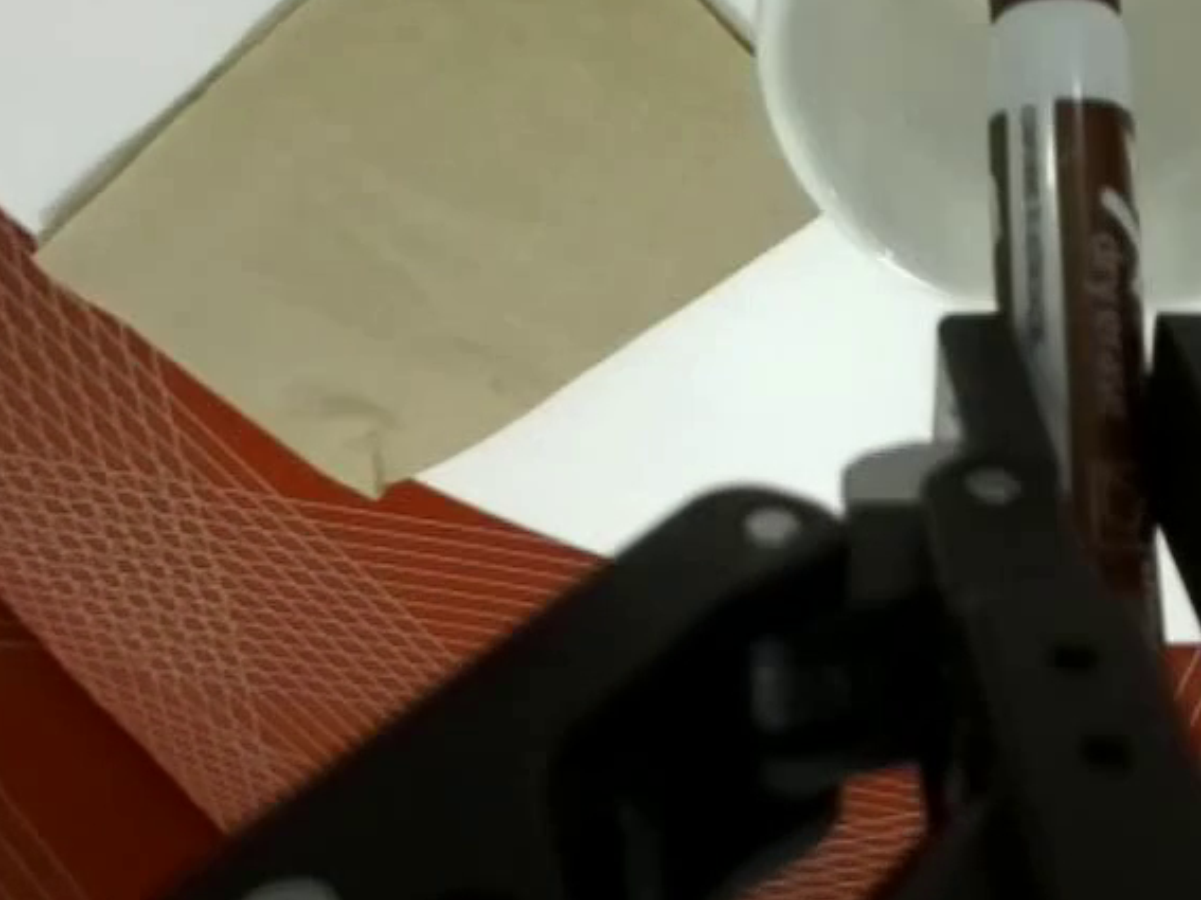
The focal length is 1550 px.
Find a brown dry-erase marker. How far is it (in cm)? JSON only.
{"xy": [1062, 229], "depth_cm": 16.6}
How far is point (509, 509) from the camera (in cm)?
40.7
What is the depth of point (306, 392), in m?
0.381
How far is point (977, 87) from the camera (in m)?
0.257
